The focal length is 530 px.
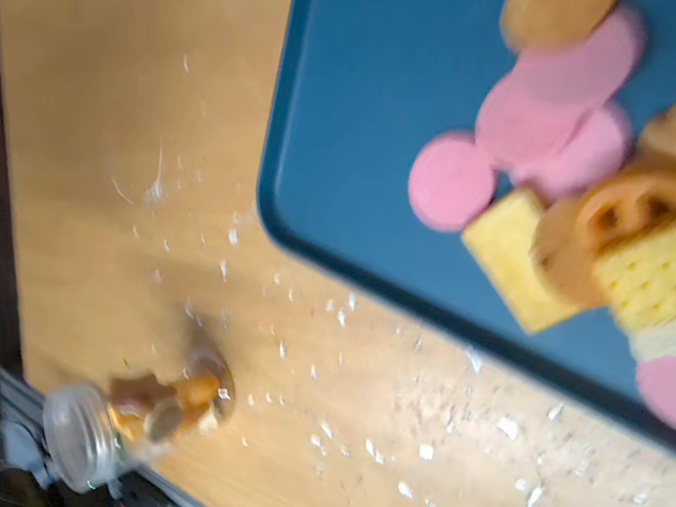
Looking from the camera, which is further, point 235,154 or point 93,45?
point 93,45

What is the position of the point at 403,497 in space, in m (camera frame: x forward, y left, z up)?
(0.321, -0.036, -0.135)

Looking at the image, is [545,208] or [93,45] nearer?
[545,208]

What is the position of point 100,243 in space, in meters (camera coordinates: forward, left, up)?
(0.487, 0.235, 0.010)

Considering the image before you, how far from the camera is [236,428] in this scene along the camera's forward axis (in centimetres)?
39.8

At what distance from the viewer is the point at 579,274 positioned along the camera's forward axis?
242 mm

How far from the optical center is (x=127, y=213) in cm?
45.5

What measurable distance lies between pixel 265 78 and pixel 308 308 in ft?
0.472

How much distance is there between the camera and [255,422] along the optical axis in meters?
0.386

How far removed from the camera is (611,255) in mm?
230

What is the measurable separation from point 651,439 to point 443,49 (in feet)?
0.607

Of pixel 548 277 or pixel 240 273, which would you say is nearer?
pixel 548 277

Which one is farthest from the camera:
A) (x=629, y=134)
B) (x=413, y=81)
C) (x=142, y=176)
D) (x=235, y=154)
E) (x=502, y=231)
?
(x=142, y=176)

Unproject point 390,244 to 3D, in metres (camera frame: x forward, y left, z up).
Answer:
(0.309, -0.026, 0.004)

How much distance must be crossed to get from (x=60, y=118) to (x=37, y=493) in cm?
34.9

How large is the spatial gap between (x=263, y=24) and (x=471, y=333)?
0.220 m

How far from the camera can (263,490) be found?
1.278 ft

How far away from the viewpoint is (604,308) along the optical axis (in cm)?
25.5

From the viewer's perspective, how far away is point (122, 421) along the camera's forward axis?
1.070ft

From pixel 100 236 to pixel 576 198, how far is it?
15.97 inches

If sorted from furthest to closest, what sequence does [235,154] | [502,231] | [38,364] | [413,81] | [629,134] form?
1. [38,364]
2. [235,154]
3. [413,81]
4. [502,231]
5. [629,134]

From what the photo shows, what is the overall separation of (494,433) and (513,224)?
0.101 metres

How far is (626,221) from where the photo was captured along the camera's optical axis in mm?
233
